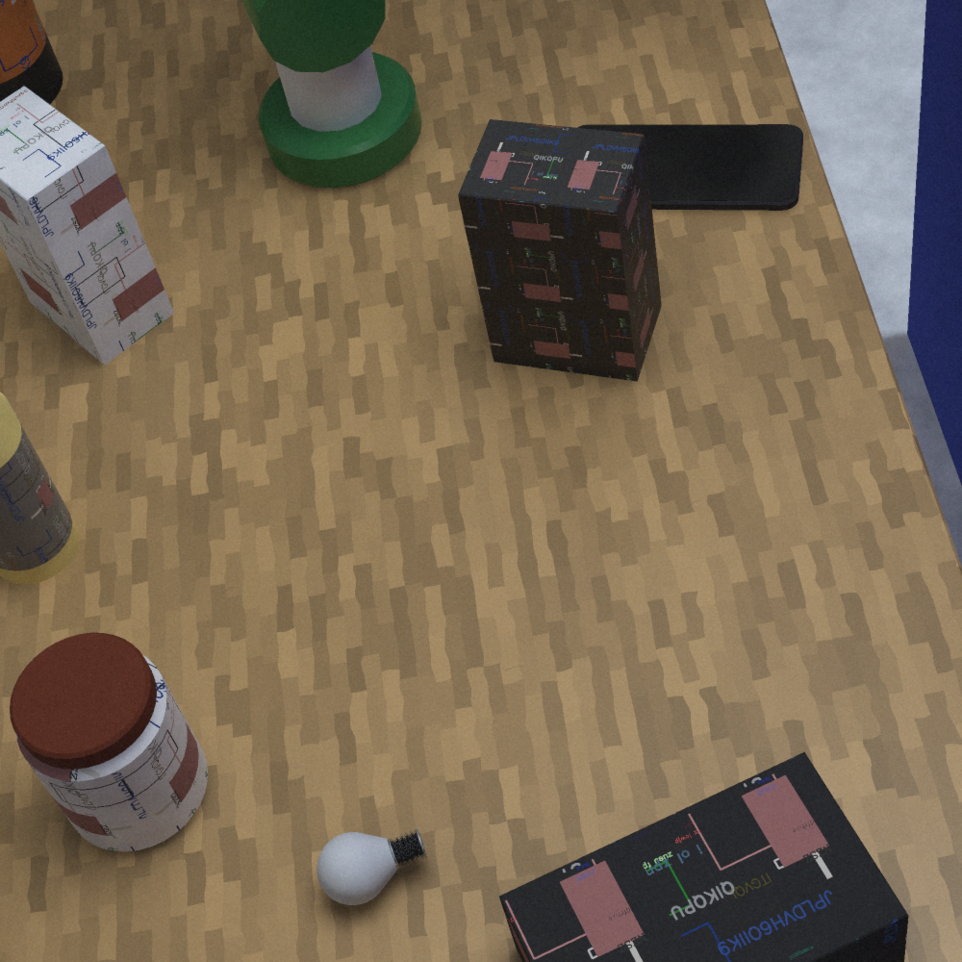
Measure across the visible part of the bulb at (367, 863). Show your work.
Actual size ~ 5.7 cm
Opposite edges: (318, 880), (423, 845)
Size in pixels = sqrt((423 - 318)**2 + (880 - 845)**2) = 111 px
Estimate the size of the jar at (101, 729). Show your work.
Actual size ~ 12.6 cm
Opposite edges: (47, 647), (172, 835)
Size in pixels = sqrt((172 - 47)**2 + (835 - 647)**2) = 226 px
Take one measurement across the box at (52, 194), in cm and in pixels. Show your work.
Actual size ~ 18.2 cm
Opposite edges: (11, 94), (118, 354)
Size in pixels = sqrt((118 - 11)**2 + (354 - 94)**2) = 281 px
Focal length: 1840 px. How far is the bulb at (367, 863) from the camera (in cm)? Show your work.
Distance = focal length * actual size / size in pixels = 1840 * 5.7 / 111 = 94.5 cm
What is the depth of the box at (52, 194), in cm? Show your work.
Distance = focal length * actual size / size in pixels = 1840 * 18.2 / 281 = 119.2 cm
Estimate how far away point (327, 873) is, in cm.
95.2
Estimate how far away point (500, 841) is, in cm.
98.5
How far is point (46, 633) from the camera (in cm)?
111.1
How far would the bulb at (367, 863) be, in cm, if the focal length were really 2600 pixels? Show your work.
Distance = focal length * actual size / size in pixels = 2600 * 5.7 / 111 = 133.5 cm
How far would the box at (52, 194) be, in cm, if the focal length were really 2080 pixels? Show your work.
Distance = focal length * actual size / size in pixels = 2080 * 18.2 / 281 = 134.7 cm
